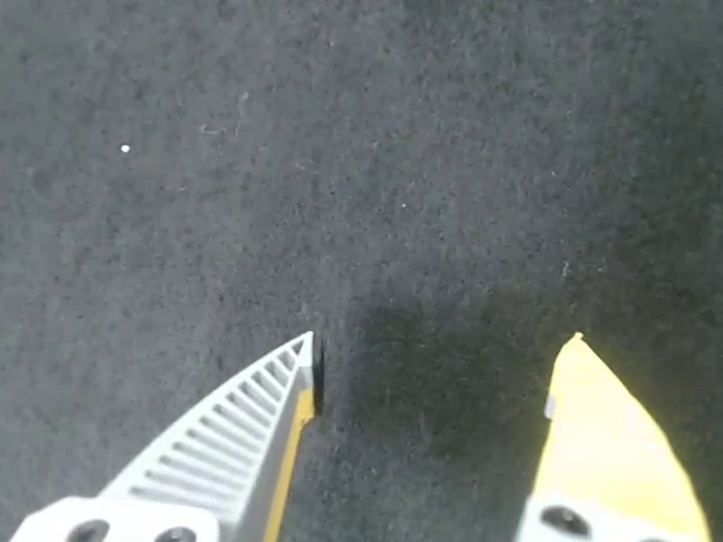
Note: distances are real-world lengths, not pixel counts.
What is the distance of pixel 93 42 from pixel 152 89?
0.02 metres

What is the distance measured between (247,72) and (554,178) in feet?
0.29

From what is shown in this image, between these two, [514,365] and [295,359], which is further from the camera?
[514,365]

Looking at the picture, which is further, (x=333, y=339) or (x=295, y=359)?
(x=333, y=339)

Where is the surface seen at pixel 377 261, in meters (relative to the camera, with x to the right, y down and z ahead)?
(0.004, -0.003, 0.144)

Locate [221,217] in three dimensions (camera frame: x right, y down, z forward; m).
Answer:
(-0.039, -0.015, 0.145)

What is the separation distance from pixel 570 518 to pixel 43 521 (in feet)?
0.24

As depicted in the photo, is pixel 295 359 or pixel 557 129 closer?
pixel 295 359

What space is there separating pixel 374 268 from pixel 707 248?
88 mm

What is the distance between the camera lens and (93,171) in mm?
146

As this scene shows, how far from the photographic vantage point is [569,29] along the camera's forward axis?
0.471ft

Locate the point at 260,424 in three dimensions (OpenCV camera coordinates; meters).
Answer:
(-0.018, 0.028, 0.096)

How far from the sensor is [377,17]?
0.14 meters

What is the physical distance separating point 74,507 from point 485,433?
0.338 ft

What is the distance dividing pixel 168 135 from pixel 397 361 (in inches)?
3.51

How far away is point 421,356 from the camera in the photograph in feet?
0.47

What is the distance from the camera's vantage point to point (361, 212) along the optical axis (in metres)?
0.14

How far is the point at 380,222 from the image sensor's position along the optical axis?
14.4 centimetres

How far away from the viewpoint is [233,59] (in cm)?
14.5

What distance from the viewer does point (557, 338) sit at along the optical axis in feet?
0.47

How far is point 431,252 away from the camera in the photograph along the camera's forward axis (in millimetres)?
144
